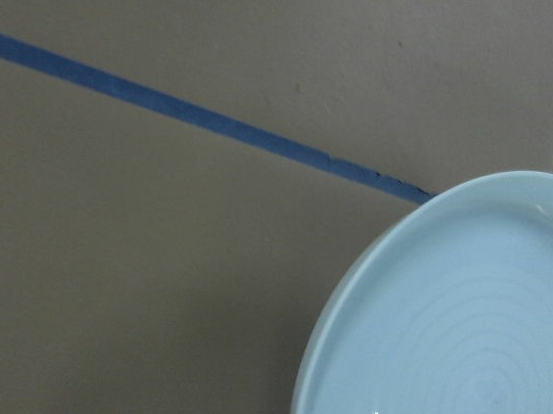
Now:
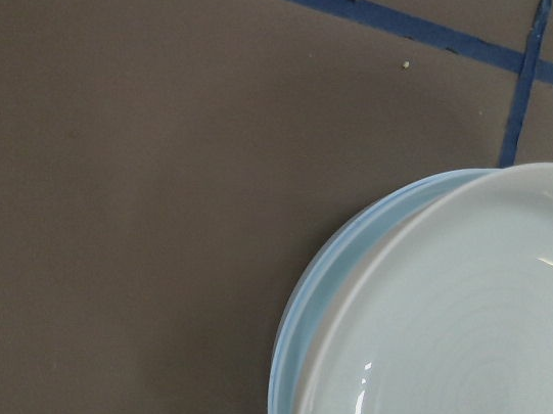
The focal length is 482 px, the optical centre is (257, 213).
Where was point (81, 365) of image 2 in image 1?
out of view
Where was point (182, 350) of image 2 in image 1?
out of view
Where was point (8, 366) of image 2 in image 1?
out of view
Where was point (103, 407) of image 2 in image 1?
out of view
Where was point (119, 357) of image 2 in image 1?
out of view
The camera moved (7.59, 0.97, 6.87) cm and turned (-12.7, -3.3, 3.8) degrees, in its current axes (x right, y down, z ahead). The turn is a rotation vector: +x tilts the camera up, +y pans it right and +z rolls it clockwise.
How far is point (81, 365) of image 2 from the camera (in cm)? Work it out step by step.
Same point in image 1: out of view, so can't triangulate
Depth by eye ≈ 18.6 cm
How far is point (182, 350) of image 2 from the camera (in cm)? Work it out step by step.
Same point in image 1: out of view, so can't triangulate
Depth by eye ≈ 19.8 cm
